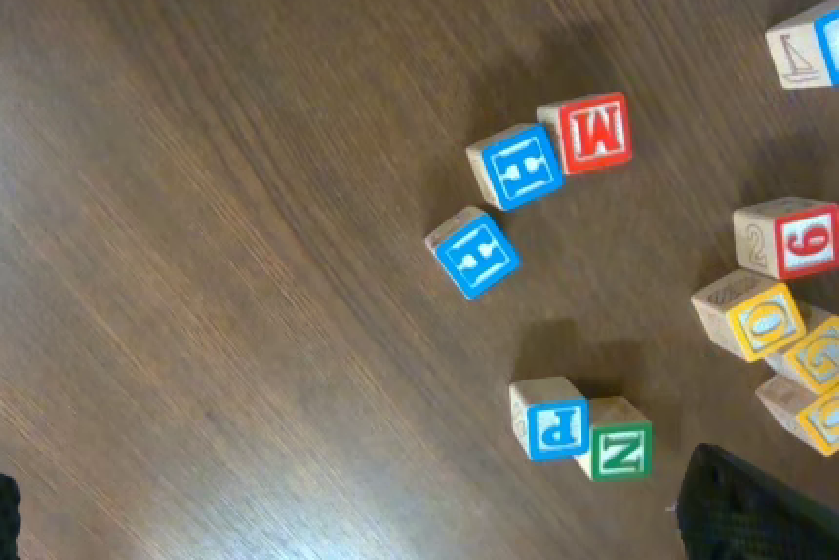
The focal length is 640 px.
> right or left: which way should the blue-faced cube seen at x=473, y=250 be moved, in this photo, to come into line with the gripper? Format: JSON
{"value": "left"}
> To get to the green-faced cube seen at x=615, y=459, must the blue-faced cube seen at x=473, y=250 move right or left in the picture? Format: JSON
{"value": "right"}
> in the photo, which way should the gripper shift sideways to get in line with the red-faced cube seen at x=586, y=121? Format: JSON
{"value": "right"}
